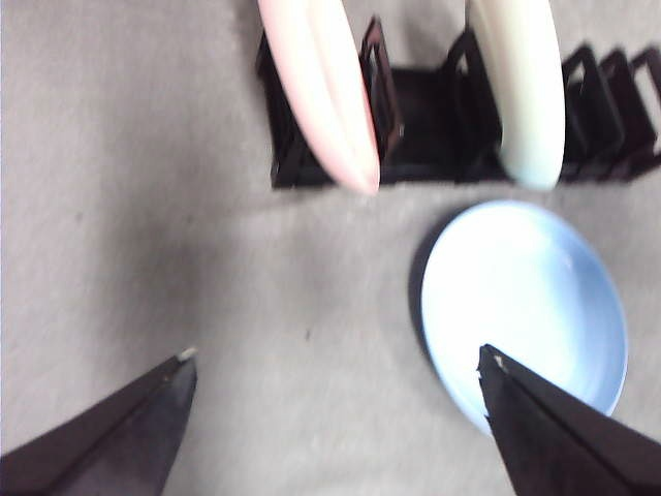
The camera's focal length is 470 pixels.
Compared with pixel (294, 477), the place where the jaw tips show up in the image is higher.
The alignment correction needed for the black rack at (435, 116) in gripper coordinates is 9.0 cm to the right and 3.3 cm up.
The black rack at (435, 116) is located 36.2 cm from the end effector's fingertips.
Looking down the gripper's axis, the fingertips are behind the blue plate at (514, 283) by 28.0 cm.
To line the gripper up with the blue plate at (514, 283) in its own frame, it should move 15.8 cm to the right and 10.6 cm down.
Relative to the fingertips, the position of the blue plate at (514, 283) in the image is higher.
